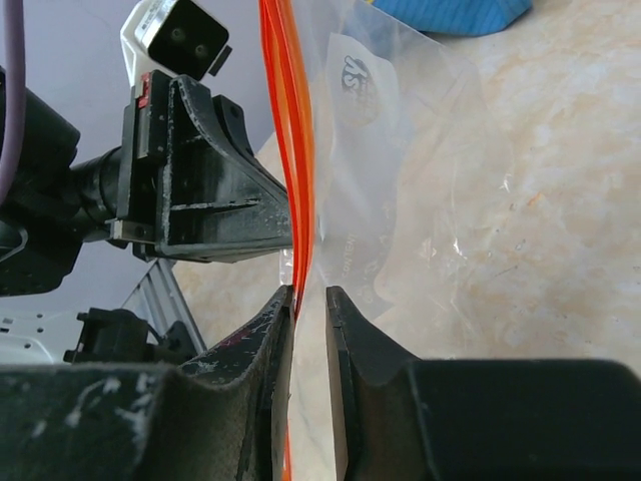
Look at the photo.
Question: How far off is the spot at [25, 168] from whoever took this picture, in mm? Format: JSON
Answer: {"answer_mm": 224}

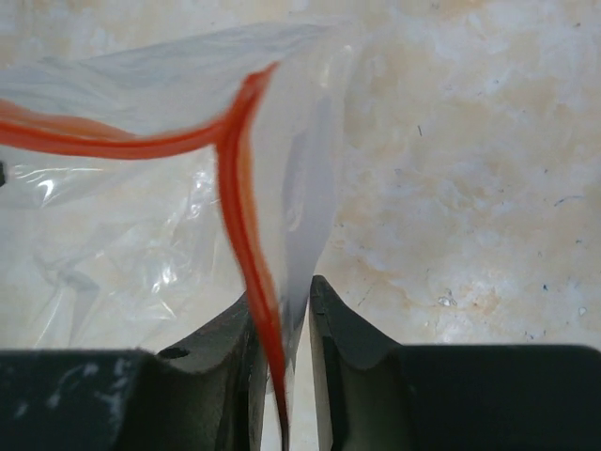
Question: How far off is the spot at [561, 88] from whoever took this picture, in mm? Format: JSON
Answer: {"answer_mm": 229}

